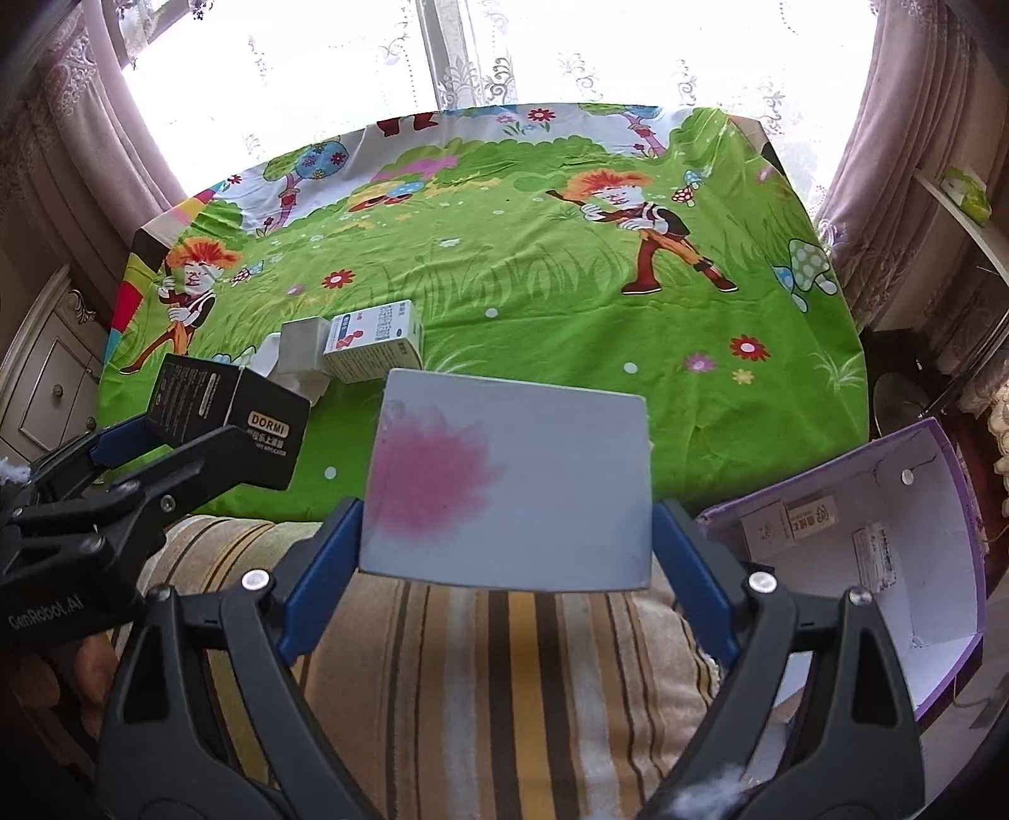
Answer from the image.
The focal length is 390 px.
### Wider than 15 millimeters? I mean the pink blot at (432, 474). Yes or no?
Yes

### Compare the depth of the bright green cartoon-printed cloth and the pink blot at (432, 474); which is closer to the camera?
The pink blot

